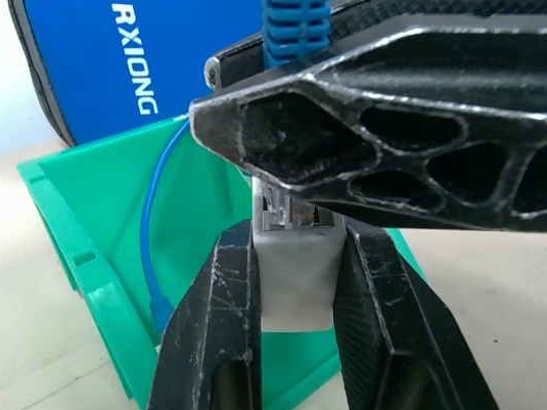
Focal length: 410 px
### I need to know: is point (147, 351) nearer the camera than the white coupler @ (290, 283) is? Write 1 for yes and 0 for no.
0

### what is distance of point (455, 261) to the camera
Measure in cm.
About 24 centimeters

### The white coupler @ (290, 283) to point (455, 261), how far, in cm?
About 19 centimeters

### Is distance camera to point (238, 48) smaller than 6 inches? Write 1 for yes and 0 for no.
1

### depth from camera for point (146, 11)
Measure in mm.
About 346 millimeters

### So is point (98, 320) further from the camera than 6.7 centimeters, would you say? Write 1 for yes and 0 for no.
1

